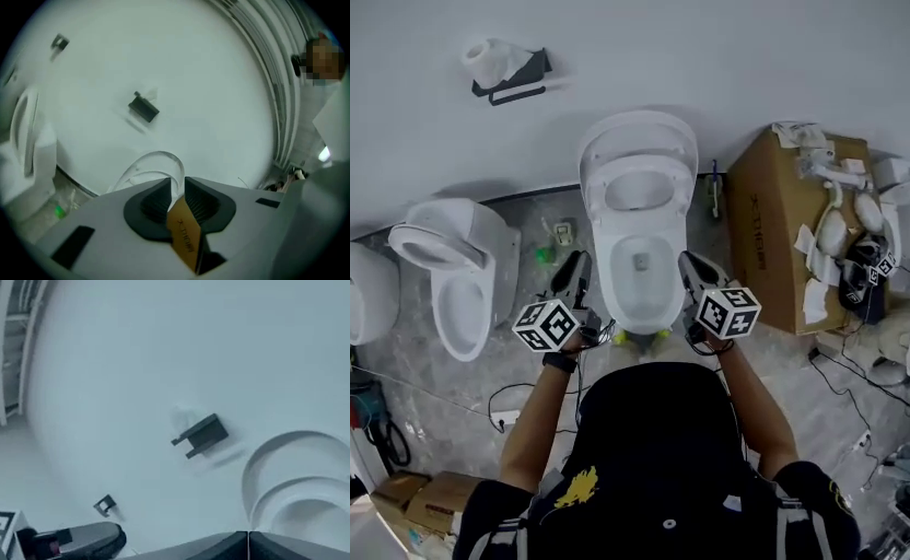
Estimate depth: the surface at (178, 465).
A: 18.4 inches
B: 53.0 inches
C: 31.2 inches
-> C
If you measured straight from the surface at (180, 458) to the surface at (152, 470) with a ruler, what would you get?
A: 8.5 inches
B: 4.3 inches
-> A
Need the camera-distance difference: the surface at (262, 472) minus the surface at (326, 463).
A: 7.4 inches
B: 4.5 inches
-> B
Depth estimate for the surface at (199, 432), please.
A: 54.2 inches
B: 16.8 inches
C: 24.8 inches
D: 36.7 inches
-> C
